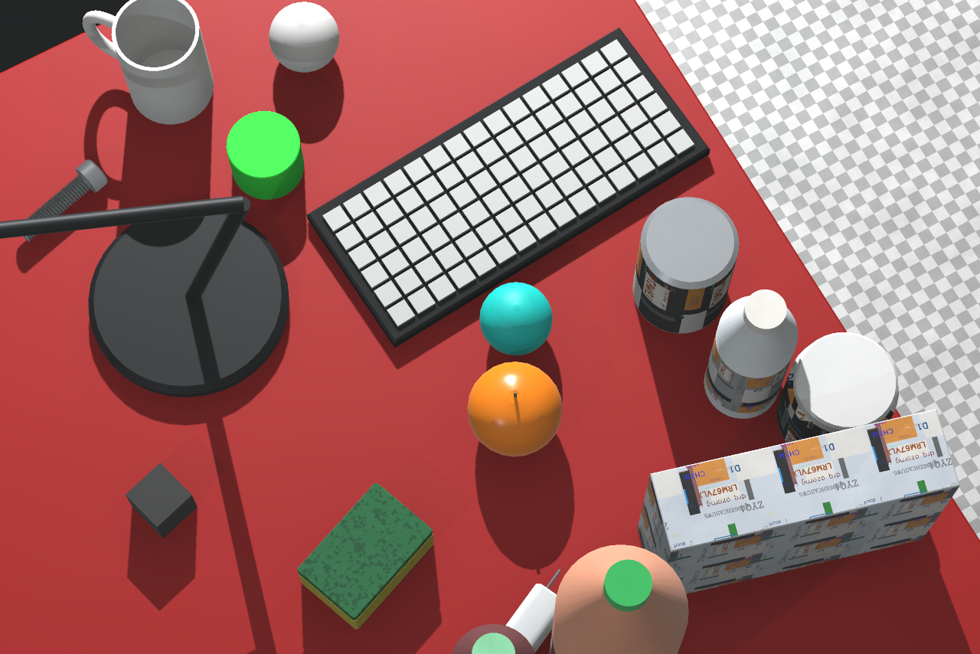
1. From the camera, how far is the sponge at 366,556?
[A] 1.77 m [B] 2.56 m
A
2. How far from the camera would you say the ball at 516,318 is?
[A] 0.64 m [B] 1.08 m [C] 1.82 m
C
3. I want to know how far the bottle at 619,605 is from the camera.
[A] 1.49 m [B] 0.70 m
A
